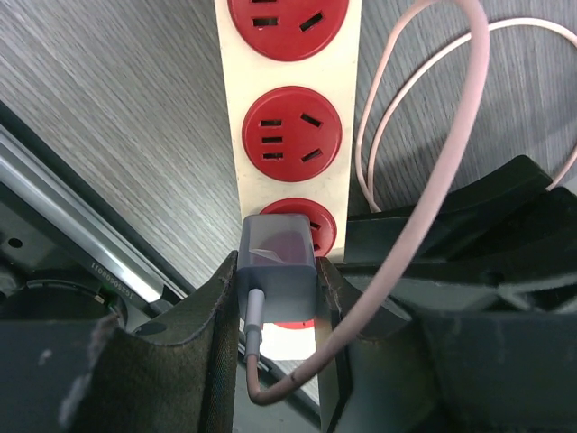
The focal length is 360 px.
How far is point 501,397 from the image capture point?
3.1cm

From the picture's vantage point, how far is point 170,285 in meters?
0.235

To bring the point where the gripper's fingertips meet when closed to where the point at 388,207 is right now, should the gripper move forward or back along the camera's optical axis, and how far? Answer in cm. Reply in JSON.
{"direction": "forward", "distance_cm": 6.9}

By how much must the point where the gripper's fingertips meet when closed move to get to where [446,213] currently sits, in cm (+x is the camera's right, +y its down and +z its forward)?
(8.3, -2.1, 2.9)

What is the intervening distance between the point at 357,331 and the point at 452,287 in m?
0.089

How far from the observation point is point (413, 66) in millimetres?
173

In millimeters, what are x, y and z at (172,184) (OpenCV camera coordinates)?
(-62, -18, 187)

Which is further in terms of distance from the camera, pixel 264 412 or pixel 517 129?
pixel 264 412

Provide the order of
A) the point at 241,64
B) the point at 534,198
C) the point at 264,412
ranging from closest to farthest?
1. the point at 241,64
2. the point at 534,198
3. the point at 264,412

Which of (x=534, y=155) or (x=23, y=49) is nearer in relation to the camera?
(x=23, y=49)

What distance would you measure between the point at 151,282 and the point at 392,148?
6.54 inches

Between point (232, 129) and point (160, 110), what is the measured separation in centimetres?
6.0

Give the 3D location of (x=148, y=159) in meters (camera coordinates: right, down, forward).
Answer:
(-0.071, -0.030, 0.177)

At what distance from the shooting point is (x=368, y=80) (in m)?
0.174

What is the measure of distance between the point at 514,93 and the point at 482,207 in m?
0.069

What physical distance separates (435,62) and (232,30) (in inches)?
4.48

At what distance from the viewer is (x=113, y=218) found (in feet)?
0.658

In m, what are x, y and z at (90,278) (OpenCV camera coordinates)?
(-0.114, 0.034, 0.202)

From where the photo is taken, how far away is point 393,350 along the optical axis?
0.157 feet

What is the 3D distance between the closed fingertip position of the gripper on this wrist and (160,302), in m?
0.118

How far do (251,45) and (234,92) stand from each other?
0.055ft

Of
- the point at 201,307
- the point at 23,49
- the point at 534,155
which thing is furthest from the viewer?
the point at 534,155

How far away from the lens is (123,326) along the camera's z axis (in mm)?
217

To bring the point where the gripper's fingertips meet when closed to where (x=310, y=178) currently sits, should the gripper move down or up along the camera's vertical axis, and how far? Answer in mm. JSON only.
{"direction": "up", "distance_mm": 34}

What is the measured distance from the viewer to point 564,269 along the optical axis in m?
0.125

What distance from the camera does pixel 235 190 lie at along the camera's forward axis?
195 mm
